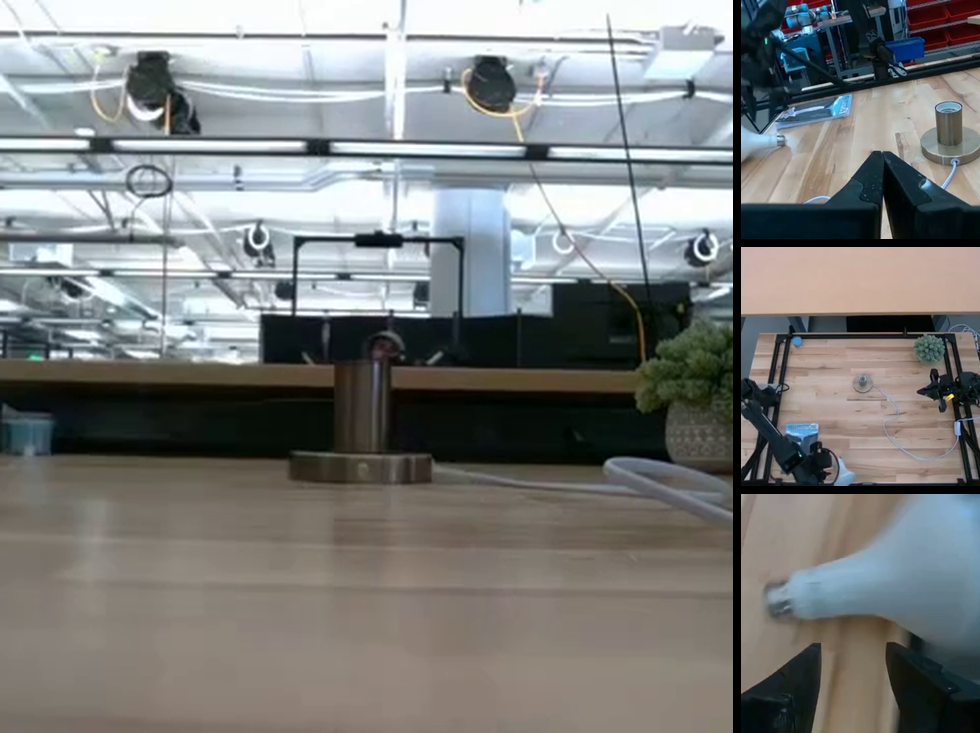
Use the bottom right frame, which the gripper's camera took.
[request] what's the in-plane offset to the small white frosted lightbulb at (910, 580) from the tool tip's line
A rough figure will do. Reply in plain English.
[reply] About 4 centimeters right and 3 centimeters up.
[request] Estimate the distance between the camera and the small white frosted lightbulb at (910, 580). A rough figure will do. Reply in plain English.
[reply] Around 13 centimeters.
